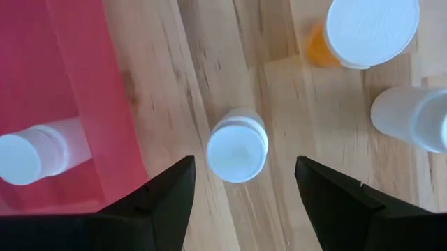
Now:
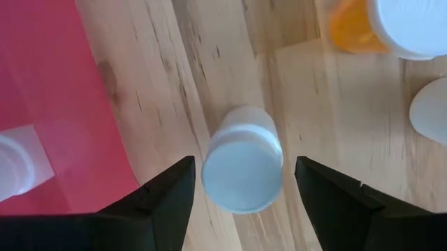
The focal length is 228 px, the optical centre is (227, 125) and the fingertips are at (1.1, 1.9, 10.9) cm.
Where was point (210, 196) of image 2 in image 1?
[210, 168]
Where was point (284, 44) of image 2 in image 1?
[271, 59]
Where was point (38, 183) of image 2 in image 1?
[70, 167]
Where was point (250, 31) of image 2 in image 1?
[244, 49]
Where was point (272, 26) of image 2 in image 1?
[261, 45]
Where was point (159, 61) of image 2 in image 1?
[171, 70]
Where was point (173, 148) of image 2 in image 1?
[179, 143]
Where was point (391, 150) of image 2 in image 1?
[358, 145]
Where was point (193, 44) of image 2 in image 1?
[199, 58]
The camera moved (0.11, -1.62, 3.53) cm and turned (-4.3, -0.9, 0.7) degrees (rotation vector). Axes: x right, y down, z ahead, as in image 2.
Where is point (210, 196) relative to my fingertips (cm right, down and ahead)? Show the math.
Same point in image 1: (210, 168)
Lens distortion: small
With the camera's turn undone = (210, 168) rotated by (4.3, 0.9, -0.7) degrees = (214, 151)
Parallax in y = 151 - 196 = -45 px
Pixels from centre = 151 - 125 = 26 px
Depth = (focal length * move down - pixels from centre * move ahead) / parallax = (228 * (-1.62) - 26 * 3.53) / (-45) = (-369.36 - 91.78) / (-45) = -461.14 / (-45) = 10.2 cm
Right of the camera = (x - centre x) * depth / focal length = (210 - 227) * 10.2 / 228 = -0.8 cm
Down from the camera = (y - centre y) * depth / focal length = (196 - 125) * 10.2 / 228 = 3.2 cm
From the fingertips = (right, down, depth) - fingertips = (-0.8, 3.2, 10.2) - (1.1, 1.9, 10.9) = (-1.9, 1.3, -0.7) cm
Would the fingertips close on that exact spot? maybe
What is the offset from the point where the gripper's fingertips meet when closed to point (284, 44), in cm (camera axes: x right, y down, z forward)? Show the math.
Same point in image 1: (271, 59)
Lens distortion: small
With the camera's turn undone = (271, 59) rotated by (4.3, 0.9, -0.7) degrees = (275, 39)
Parallax in x = 275 - 284 = -9 px, too small to triangulate
Depth by eye: about 14.7 cm
Right of the camera = (x - centre x) * depth / focal length = (284 - 227) * 14.7 / 228 = 3.7 cm
Down from the camera = (y - centre y) * depth / focal length = (44 - 125) * 14.7 / 228 = -5.2 cm
From the fingertips = (right, down, depth) - fingertips = (3.7, -5.2, 14.7) - (1.1, 1.9, 10.9) = (2.6, -7.1, 3.8) cm
Would the fingertips close on that exact spot? no
